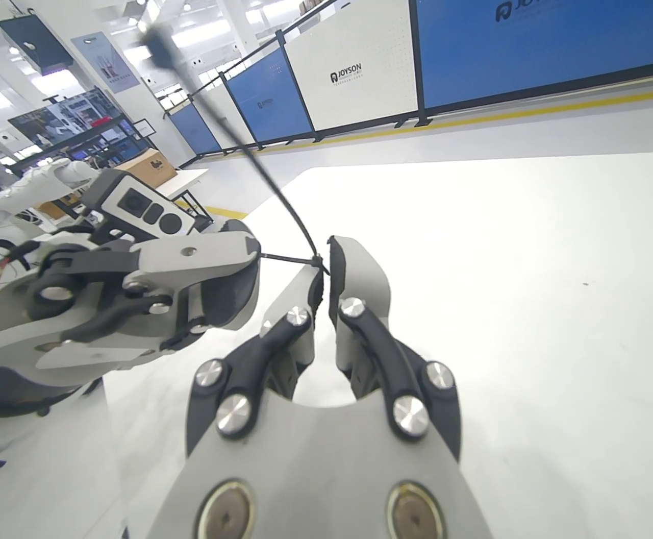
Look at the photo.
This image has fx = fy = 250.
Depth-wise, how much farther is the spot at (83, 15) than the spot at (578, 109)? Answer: Approx. 1.87 m.
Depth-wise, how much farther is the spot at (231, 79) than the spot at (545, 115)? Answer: Approx. 1.43 m.
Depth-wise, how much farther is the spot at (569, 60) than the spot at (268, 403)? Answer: Approx. 1.41 m.
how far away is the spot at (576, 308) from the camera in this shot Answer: Approx. 0.19 m.
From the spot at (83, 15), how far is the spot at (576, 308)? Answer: Approx. 6.20 m.
